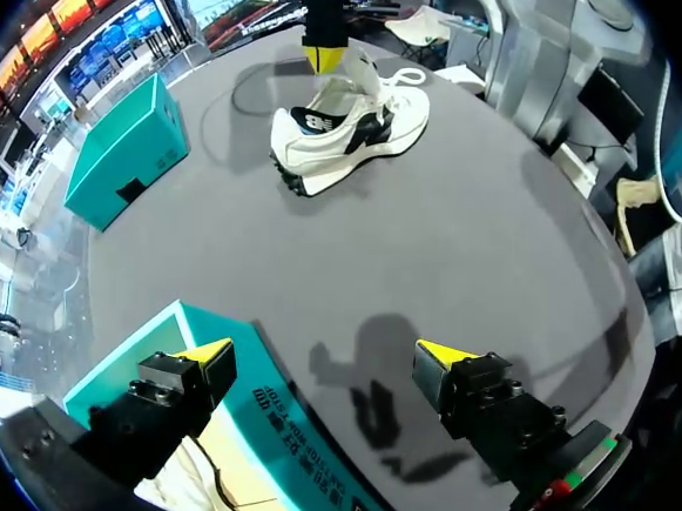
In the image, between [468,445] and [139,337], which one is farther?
[468,445]

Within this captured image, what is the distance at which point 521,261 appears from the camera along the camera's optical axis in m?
0.282

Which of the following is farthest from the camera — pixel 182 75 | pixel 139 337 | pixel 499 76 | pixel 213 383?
pixel 182 75

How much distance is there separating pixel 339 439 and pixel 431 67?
8.358 ft

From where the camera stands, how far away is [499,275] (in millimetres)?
279

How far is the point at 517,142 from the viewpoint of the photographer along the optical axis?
0.363m

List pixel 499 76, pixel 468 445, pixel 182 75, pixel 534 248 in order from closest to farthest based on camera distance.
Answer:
1. pixel 468 445
2. pixel 534 248
3. pixel 499 76
4. pixel 182 75

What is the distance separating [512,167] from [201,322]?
49.4 cm

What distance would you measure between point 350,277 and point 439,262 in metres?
0.114

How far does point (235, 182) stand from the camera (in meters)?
0.377

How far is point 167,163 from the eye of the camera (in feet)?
1.334

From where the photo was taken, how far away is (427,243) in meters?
0.305

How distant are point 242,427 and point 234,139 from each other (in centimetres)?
47.9

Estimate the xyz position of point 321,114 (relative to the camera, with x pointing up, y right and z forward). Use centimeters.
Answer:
(19.7, -2.7, 30.7)

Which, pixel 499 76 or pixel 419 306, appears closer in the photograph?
pixel 419 306

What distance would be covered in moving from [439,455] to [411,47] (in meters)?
2.591

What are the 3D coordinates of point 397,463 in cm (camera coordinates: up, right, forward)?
(-24.1, 6.7, 20.8)

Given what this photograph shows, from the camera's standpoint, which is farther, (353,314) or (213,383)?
(353,314)

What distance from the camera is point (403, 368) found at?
253 mm

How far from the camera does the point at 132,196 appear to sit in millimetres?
391

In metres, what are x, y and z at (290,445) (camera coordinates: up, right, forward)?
(-0.156, -0.041, 0.157)

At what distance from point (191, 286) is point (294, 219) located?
0.181m

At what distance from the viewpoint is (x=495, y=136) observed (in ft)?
1.215
